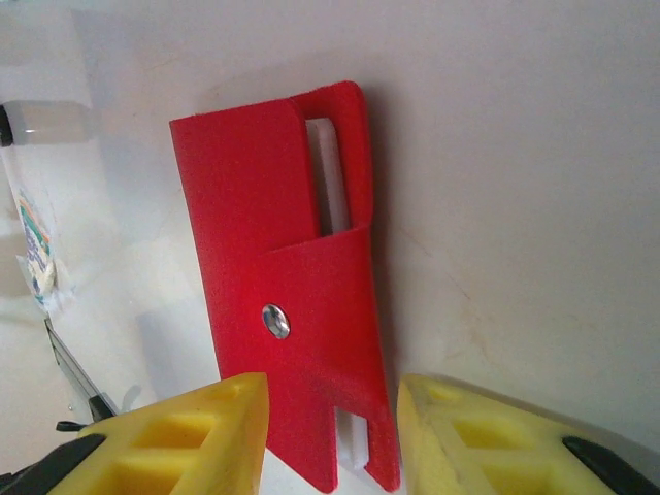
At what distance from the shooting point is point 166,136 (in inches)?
6.46

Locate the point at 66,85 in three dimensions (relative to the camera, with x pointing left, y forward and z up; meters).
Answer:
(0.156, 0.239, 0.097)

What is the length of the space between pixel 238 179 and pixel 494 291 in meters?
0.068

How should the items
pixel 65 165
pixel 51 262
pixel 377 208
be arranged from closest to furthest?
pixel 377 208
pixel 65 165
pixel 51 262

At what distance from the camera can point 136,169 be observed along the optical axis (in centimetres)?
19.5

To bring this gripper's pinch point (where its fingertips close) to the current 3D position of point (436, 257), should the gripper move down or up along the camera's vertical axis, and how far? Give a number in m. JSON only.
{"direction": "up", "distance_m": 0.031}

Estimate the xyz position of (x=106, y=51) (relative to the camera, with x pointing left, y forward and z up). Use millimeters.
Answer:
(101, 183, 90)

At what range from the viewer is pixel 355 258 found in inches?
3.40

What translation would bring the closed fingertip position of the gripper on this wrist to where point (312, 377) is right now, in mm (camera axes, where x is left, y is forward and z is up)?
(5, 10, 0)

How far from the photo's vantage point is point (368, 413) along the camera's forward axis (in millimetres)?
97

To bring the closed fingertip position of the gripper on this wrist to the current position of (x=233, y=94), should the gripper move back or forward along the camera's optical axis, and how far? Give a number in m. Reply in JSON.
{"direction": "forward", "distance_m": 0.031}

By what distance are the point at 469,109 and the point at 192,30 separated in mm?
101

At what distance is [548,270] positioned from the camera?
7.3cm

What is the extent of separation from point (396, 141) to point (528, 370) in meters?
0.055

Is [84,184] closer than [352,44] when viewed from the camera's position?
No

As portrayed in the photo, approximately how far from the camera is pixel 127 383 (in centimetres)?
33.4

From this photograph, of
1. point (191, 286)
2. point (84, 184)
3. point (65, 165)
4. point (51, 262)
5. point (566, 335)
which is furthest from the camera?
point (51, 262)

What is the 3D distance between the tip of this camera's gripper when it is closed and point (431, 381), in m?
0.023

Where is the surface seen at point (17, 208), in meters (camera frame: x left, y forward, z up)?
(0.383, 0.494, 0.048)

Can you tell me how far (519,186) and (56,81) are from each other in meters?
0.286

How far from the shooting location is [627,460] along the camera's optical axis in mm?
72

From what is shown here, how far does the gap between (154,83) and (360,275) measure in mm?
127

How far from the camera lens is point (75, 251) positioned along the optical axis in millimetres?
335

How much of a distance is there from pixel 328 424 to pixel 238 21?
11.4 centimetres

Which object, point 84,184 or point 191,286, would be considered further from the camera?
point 84,184

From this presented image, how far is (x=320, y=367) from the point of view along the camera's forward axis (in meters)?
0.101

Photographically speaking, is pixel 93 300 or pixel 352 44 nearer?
pixel 352 44
